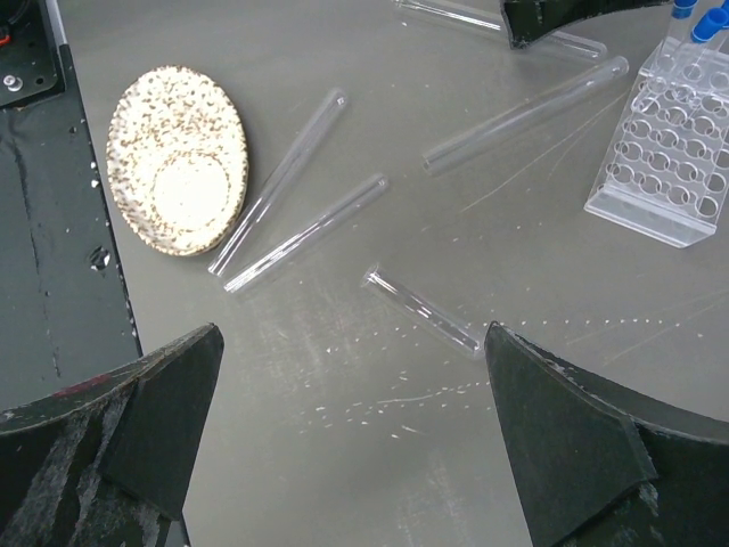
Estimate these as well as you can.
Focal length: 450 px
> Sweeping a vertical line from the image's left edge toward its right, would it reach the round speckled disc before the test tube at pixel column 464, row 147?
yes
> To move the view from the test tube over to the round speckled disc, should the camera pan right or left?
left
